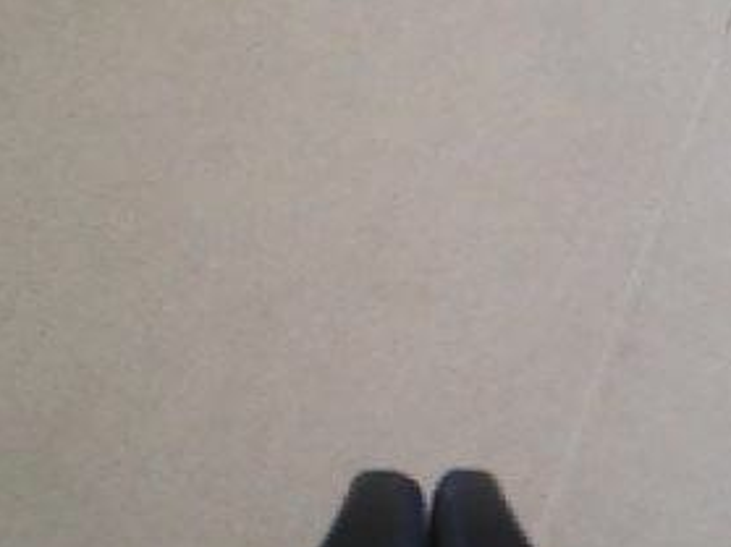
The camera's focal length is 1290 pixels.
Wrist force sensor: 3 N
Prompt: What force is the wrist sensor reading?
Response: 3 N

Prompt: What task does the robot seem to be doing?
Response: No clear task is visible; the gripper is just over a bare, pale surface.

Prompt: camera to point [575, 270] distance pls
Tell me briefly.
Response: Looking through the camera, point [575, 270] is about 29.4 cm away.

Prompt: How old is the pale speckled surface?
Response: Can't tell from a photo.

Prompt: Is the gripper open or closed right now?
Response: Closed, or very nearly so.

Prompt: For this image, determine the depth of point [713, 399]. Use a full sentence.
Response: From where the picture was taken, point [713, 399] is about 28.6 cm away.

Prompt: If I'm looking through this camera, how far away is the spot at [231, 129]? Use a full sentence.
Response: The distance from the camera to the spot at [231, 129] is 30.1 cm.

